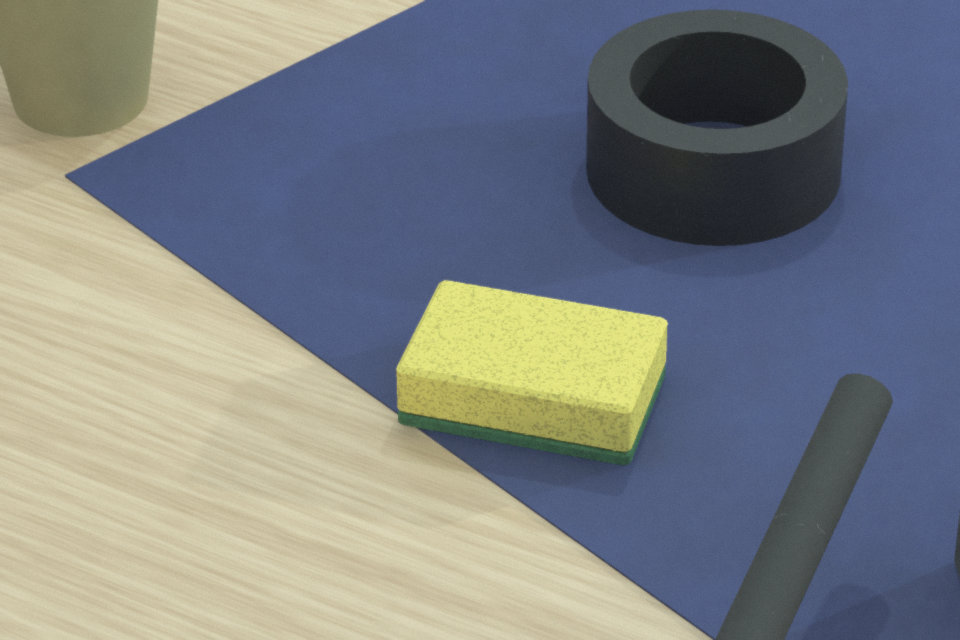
Q: Work out which of the spot at x=312, y=81 and the spot at x=476, y=338 is closer to the camera. Tell me briefly.
A: The spot at x=476, y=338 is the nearer one.
Q: How far off is the sponge located at x=532, y=372 from whoever took this picture? Tell me briefly.
A: Roughly 4.1ft from the viewpoint.
Q: Estimate, in the real 3D scene, the distance from the spot at x=312, y=81 to the spot at x=904, y=77. Tell me briefly.
A: approx 0.9ft
Q: Depth-wise, the spot at x=124, y=474 or the spot at x=904, y=77: which comes first? Tell me briefly.
A: The spot at x=124, y=474 sits closer.
Q: In this image, which is closer: the spot at x=862, y=430 or the spot at x=655, y=117? Tell me briefly.
A: Going with the spot at x=862, y=430.
Q: Camera-to-spot at x=835, y=420 range? Tell me briefly.
A: That's 3.8ft.
